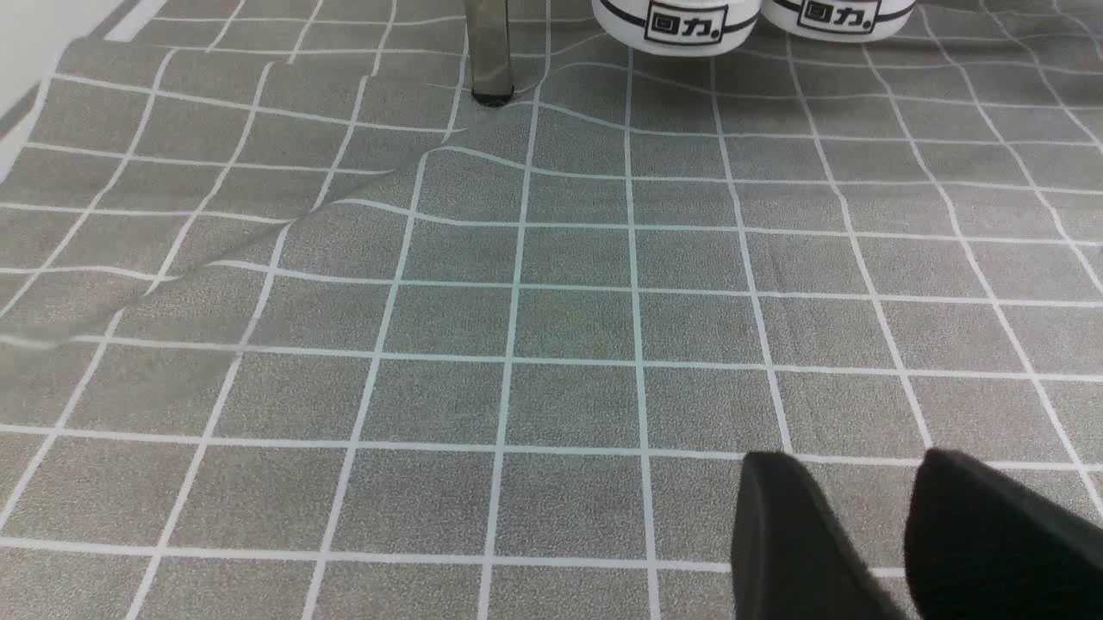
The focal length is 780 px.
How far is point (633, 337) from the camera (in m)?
0.301
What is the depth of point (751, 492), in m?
0.103
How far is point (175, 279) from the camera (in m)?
0.325
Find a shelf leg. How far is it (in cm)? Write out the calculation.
Location: (490, 52)
Edges: (467, 54), (510, 52)
Apparent size = √((510 − 467)² + (54 − 52)²) = 43 px
True size ≈ 2.3 cm
Distance from the camera = focal length × true size / apparent size = 780 × 2.3 / 43 = 41.7 cm
